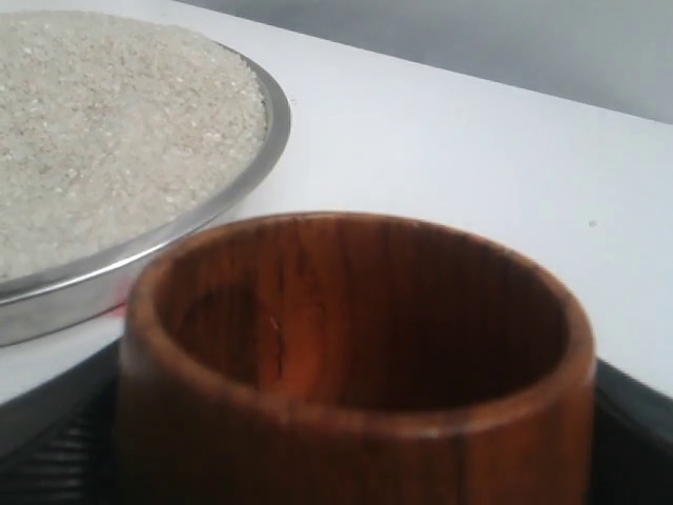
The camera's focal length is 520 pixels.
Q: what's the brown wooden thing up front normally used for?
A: Holding drinks or other contents
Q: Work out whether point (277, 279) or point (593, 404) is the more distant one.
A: Point (277, 279).
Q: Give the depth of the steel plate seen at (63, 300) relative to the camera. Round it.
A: ~0.15 metres.
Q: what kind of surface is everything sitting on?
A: A plain white surface, like a tabletop
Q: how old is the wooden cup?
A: I can't tell the cup's age from a photo.
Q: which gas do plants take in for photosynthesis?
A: Carbon dioxide
